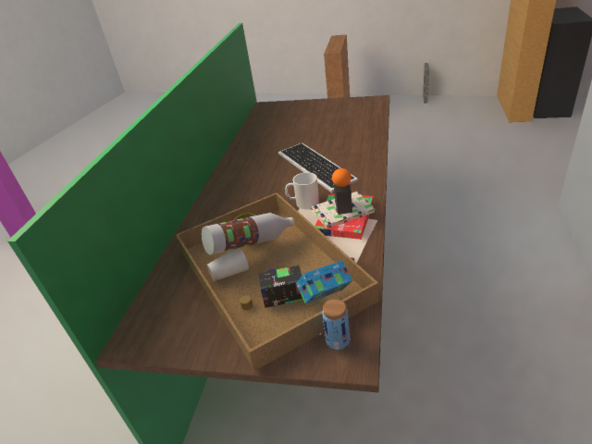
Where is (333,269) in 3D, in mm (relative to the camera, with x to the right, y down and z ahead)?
(103, 131, 1245)

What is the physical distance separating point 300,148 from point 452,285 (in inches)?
40.27

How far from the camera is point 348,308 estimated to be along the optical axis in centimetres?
123.2

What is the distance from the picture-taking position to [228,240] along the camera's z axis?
1360 mm

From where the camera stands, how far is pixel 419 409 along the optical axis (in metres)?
1.756

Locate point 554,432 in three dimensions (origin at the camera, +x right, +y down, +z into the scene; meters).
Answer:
(0.931, 0.758, 1.625)

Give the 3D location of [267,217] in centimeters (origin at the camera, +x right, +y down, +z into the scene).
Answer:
(-9.1, -1.4, 145.0)

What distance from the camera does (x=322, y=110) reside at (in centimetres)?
243.3

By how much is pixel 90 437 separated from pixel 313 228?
128.4cm

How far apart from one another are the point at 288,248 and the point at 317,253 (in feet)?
0.355

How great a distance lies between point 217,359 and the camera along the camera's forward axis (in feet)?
3.926

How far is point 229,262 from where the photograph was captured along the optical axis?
1.400 meters

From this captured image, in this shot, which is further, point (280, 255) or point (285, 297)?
point (280, 255)

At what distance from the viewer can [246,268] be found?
4.686 ft

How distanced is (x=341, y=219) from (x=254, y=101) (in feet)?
4.404

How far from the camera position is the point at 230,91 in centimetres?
224.1

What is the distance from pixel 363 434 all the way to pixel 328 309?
0.849 meters

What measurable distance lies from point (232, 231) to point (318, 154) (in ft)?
2.575

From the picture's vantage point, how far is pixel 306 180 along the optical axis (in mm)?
1726
